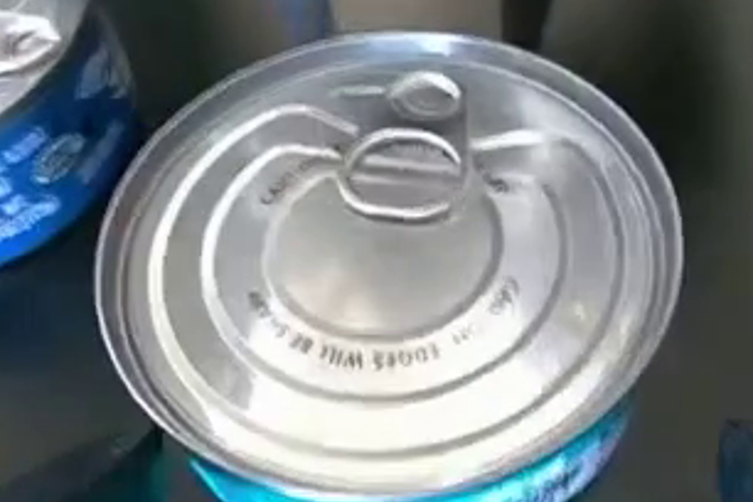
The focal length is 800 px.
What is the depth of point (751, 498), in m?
0.10
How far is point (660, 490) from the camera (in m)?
0.12
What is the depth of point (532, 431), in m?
0.09
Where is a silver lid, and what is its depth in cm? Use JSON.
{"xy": [390, 254], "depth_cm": 10.1}
